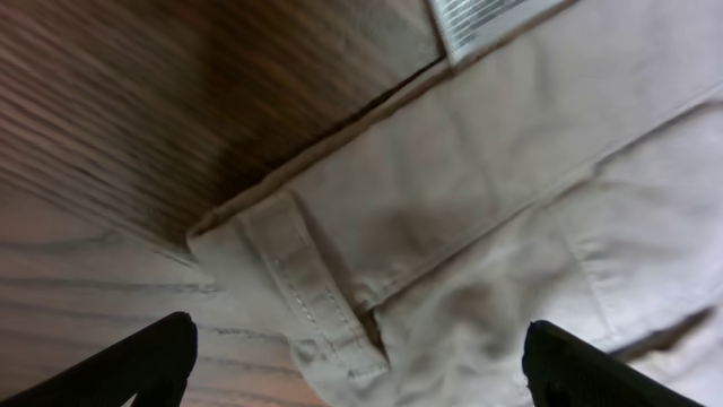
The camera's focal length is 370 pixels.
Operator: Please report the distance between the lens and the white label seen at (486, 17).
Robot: Roughly 0.092 m
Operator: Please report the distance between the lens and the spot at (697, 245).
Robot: Roughly 0.133 m
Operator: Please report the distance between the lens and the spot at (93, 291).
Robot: Roughly 0.107 m
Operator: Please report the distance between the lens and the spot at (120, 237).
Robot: Roughly 0.102 m
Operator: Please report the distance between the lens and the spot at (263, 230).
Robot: Roughly 0.099 m
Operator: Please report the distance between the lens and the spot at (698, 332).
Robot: Roughly 0.156 m
